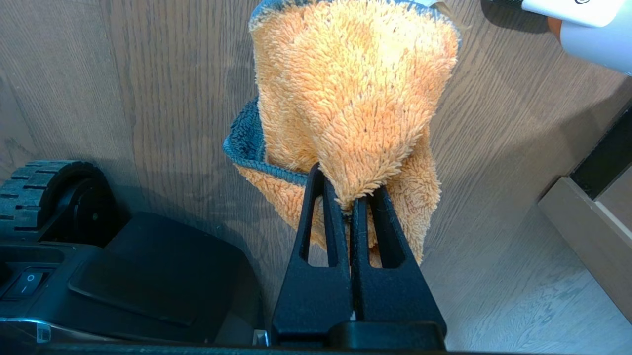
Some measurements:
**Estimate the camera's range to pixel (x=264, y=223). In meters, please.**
Roughly 0.497 meters from the viewpoint.

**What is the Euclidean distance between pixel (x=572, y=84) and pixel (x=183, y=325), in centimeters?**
Estimated: 51.4 centimeters.

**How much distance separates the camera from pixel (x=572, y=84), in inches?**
Approximately 14.1 inches.

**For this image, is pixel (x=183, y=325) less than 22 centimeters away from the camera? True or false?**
false

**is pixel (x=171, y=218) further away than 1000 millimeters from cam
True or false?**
false

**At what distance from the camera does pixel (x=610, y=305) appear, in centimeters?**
It's about 63.3 centimeters away.

